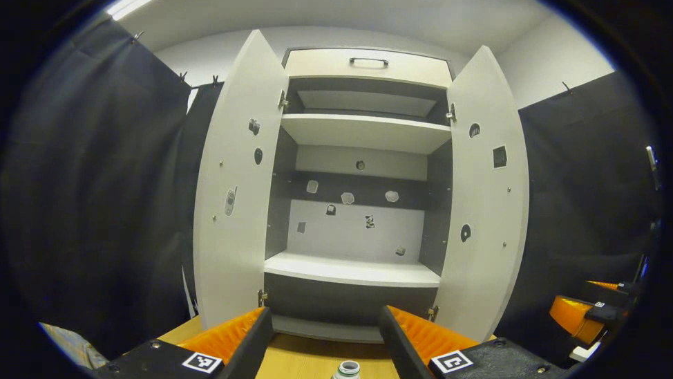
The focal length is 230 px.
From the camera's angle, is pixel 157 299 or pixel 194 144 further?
pixel 194 144

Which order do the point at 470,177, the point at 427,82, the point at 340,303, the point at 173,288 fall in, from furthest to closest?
1. the point at 173,288
2. the point at 340,303
3. the point at 427,82
4. the point at 470,177

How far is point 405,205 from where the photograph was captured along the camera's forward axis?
2.535 feet

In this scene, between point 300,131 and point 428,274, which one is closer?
point 428,274

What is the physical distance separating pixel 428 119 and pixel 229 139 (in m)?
0.69

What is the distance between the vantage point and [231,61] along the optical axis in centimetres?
112.5

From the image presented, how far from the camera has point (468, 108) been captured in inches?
16.42

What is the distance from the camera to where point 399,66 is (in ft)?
1.82

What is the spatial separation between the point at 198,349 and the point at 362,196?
29.16 inches

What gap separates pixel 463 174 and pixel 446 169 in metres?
0.14

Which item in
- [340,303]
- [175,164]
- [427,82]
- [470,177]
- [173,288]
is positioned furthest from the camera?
[175,164]

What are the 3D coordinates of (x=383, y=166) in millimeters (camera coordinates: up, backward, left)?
(98, -796, -172)

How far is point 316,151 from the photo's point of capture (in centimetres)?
81.5

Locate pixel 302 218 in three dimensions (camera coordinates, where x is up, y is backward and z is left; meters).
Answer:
(-0.120, -0.785, 0.124)

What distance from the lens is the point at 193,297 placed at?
90.6cm

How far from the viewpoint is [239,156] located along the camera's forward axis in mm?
375

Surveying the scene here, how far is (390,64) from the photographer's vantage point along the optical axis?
558 mm

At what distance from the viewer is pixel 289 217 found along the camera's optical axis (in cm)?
78.5

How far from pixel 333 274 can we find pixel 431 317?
0.30 meters

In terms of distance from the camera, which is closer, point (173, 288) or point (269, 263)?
point (269, 263)

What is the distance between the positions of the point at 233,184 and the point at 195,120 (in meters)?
1.05

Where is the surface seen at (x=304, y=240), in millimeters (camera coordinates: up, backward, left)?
(-209, -776, 117)

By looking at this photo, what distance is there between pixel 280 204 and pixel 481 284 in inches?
23.19
